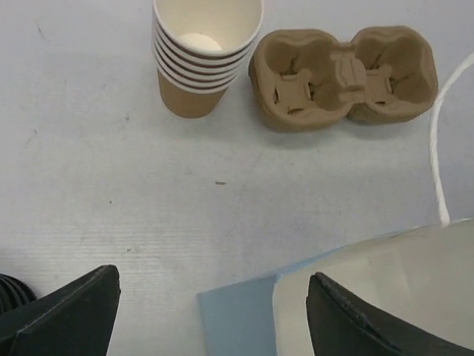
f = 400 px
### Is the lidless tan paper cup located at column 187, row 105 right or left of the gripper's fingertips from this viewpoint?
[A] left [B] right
A

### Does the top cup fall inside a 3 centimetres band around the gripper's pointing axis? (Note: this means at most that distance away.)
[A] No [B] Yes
B

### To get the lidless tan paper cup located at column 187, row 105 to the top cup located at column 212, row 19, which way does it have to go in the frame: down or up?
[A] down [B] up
B

